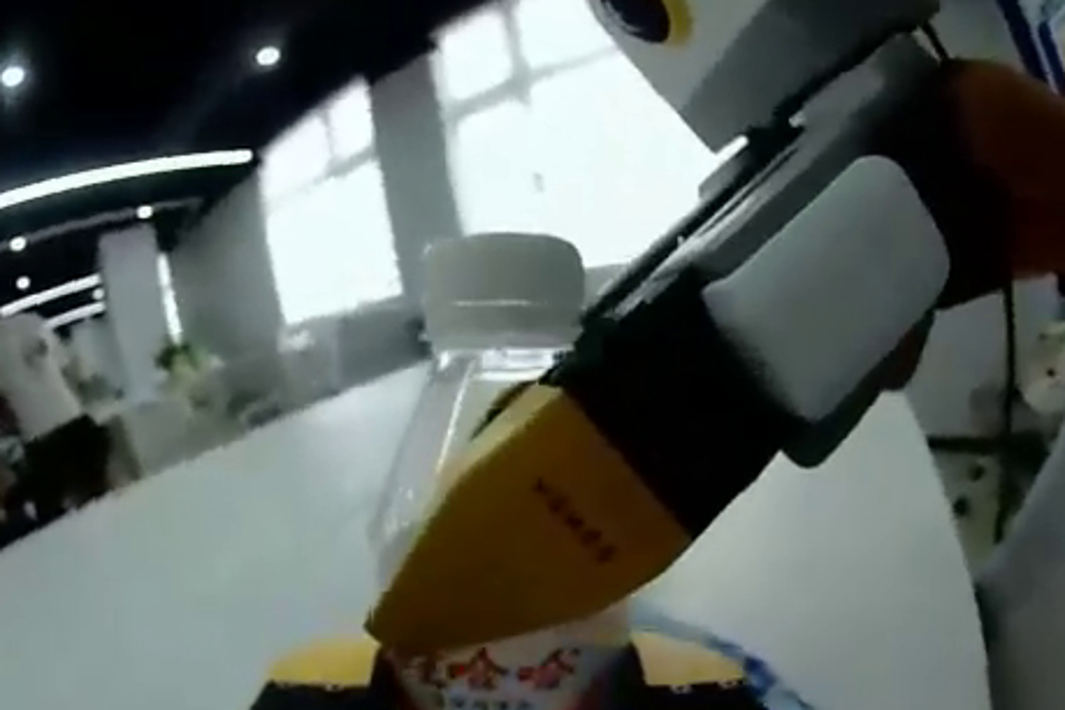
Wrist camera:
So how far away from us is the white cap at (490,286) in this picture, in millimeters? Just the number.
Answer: 91
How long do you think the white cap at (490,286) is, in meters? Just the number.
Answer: 0.032
